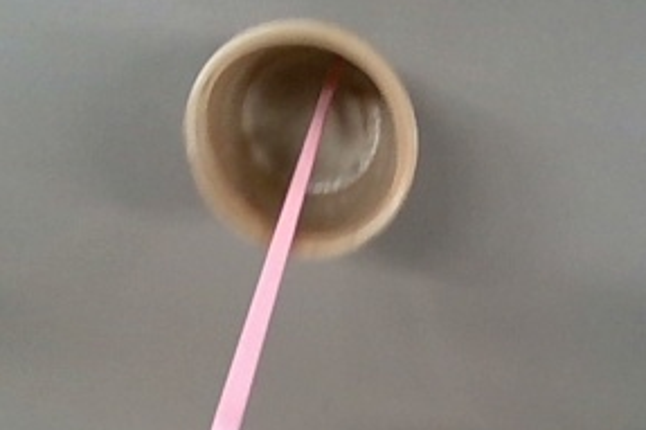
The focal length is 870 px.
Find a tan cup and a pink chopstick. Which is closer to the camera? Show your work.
Tan cup: pixel (354, 158), depth ≈ 42.1 cm
Pink chopstick: pixel (228, 428), depth ≈ 25.6 cm
Comparison: 25.6 < 42.1
Answer: pink chopstick
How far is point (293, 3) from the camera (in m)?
0.411
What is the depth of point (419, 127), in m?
0.424
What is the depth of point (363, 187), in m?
0.396
